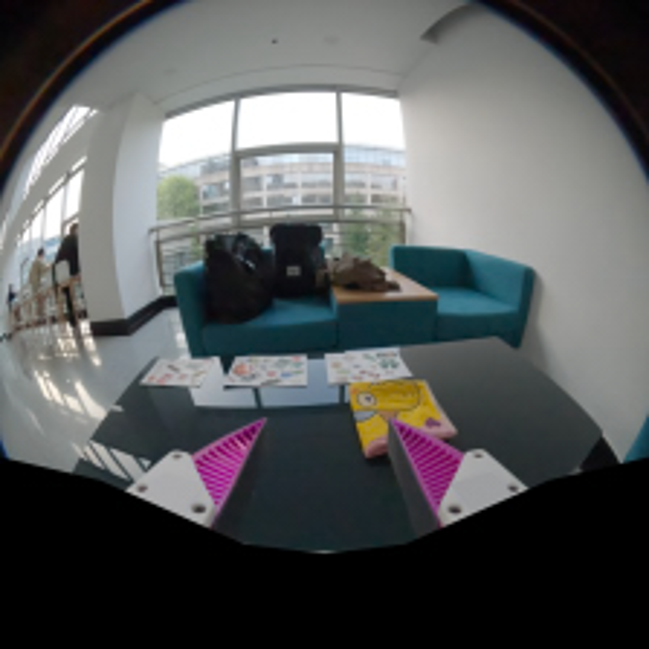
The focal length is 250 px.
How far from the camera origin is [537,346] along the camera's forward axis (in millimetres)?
995

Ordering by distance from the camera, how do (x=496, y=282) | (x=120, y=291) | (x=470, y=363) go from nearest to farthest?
(x=470, y=363) < (x=496, y=282) < (x=120, y=291)

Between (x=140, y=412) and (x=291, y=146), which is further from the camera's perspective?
(x=291, y=146)

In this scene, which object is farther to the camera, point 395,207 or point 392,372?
point 395,207

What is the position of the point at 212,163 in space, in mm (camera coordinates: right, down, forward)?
(-1364, -1949, 2400)

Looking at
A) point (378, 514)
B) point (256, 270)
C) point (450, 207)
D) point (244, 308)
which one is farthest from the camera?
point (450, 207)

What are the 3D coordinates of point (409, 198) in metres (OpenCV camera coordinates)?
(0.967, -1.426, 2.522)

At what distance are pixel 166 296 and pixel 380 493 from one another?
331.1 centimetres

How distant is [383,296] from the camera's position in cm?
103.8

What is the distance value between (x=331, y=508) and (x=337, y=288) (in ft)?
3.178

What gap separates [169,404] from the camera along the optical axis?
49.9 centimetres

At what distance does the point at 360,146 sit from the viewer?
2417 mm

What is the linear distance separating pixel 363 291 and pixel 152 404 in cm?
92.2

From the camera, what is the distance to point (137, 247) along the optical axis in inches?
87.40

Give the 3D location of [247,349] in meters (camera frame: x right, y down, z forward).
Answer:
(-0.327, 0.107, 1.039)

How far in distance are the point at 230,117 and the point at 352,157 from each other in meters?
1.658

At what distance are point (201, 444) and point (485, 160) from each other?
6.551 feet

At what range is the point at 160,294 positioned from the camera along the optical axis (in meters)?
2.800

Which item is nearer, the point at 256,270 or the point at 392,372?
the point at 392,372

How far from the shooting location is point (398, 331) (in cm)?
107.0

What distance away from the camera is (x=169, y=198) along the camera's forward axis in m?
2.489

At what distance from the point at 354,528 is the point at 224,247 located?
991 mm

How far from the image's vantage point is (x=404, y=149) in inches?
93.47
